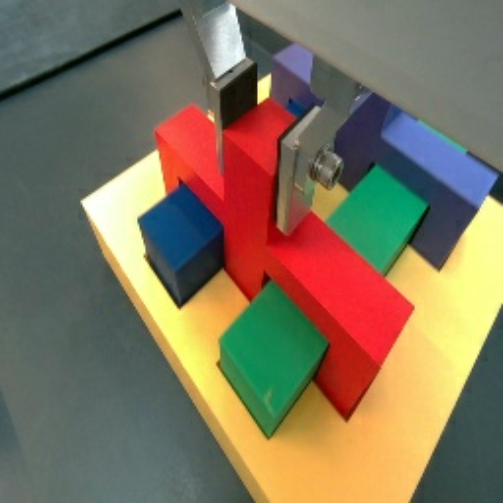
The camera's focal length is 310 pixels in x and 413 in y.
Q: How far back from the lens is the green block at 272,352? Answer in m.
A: 0.141m or so.
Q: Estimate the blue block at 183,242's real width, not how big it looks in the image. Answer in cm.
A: 4.4cm wide.
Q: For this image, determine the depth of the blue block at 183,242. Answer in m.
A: Roughly 0.167m.
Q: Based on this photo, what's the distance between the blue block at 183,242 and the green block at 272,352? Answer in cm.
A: Straight line: 6.5cm.
